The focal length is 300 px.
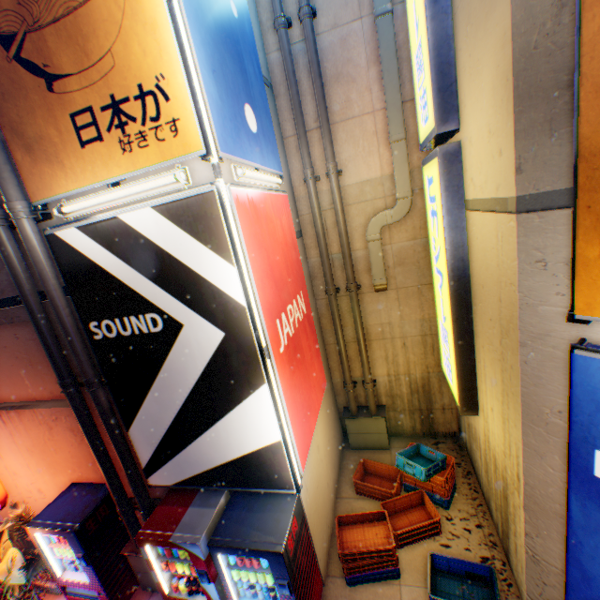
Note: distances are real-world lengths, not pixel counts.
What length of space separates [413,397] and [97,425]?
6.79 metres

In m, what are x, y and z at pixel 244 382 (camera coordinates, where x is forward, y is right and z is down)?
(4.04, -0.75, 1.12)

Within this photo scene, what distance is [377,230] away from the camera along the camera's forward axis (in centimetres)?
652

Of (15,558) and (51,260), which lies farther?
(15,558)

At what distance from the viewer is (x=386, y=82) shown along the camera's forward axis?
18.7ft

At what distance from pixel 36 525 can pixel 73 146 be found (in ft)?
19.9

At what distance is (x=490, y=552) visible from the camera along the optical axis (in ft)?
16.8

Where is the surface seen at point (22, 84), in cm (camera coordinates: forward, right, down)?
(349, -322, -250)

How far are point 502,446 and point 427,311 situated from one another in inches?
125

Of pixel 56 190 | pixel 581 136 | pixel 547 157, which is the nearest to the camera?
pixel 581 136

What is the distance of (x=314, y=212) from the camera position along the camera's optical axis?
6.45 m

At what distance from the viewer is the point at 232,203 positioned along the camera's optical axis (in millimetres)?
3648

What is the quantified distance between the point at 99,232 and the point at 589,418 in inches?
223

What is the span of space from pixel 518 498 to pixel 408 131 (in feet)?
20.7

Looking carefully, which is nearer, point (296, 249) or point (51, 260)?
point (51, 260)

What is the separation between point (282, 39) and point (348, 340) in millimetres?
6416

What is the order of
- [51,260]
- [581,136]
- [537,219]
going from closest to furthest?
[581,136], [537,219], [51,260]

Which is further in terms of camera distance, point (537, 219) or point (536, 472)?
point (536, 472)

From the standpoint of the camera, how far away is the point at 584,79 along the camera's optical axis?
212 cm

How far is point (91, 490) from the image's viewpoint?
556 centimetres

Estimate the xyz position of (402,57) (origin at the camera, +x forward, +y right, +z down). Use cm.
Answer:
(562, 192, -454)

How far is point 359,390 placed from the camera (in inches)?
311

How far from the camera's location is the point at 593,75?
6.84 ft
